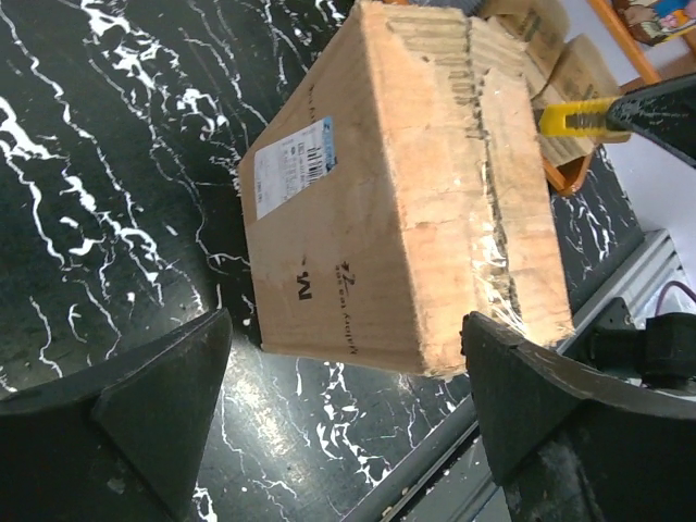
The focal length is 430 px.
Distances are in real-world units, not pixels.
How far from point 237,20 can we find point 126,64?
0.11 metres

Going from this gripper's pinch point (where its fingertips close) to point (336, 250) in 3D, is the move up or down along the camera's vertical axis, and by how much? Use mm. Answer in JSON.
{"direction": "up", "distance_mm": 27}

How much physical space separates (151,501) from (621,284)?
0.71 meters

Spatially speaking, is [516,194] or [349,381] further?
[349,381]

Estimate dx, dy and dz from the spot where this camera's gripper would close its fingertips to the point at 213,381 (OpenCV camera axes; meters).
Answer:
(-0.040, 0.017, -0.018)

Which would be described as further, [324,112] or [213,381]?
[324,112]

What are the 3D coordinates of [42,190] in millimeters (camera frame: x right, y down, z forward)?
(-218, -53, 298)

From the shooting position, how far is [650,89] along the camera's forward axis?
0.784 ft

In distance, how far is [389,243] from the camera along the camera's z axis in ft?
0.58

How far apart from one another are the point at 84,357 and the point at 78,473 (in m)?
0.27

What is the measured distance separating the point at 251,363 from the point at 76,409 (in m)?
0.30

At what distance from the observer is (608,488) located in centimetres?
6.6

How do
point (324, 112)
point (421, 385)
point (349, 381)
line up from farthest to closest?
point (421, 385) → point (349, 381) → point (324, 112)

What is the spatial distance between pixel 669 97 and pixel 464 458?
0.37 metres

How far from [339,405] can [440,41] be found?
0.31 metres

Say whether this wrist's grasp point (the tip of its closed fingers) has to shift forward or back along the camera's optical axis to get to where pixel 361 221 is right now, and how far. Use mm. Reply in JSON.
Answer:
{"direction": "forward", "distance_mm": 43}

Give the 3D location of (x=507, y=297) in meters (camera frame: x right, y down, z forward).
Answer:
(0.072, 0.015, 0.193)

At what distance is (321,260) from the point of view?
0.770 feet

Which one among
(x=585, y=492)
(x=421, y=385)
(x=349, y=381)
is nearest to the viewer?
(x=585, y=492)

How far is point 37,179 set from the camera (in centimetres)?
29.7

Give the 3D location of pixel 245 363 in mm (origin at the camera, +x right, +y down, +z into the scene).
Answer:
(-86, 82, 351)

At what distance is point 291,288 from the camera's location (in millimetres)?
278

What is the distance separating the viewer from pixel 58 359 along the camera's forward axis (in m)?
0.29

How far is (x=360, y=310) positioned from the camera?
0.676 ft

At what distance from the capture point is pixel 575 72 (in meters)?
0.53

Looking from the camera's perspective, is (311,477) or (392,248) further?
(311,477)

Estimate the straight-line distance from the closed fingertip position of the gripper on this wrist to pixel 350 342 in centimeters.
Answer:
7.4
